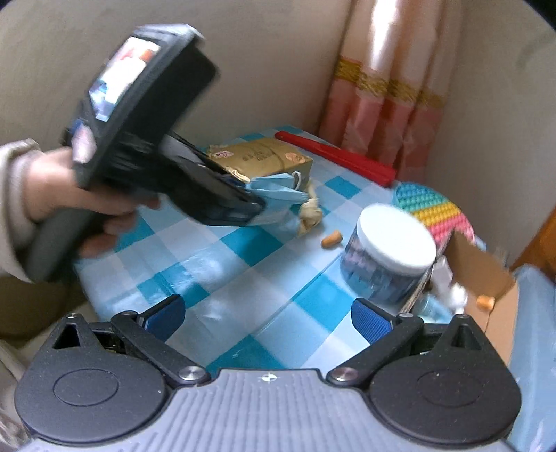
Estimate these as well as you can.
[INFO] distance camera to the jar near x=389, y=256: 9 inches
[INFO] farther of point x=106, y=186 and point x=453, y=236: point x=453, y=236
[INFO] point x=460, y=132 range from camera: 32 inches
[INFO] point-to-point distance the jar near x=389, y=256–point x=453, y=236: 6 inches
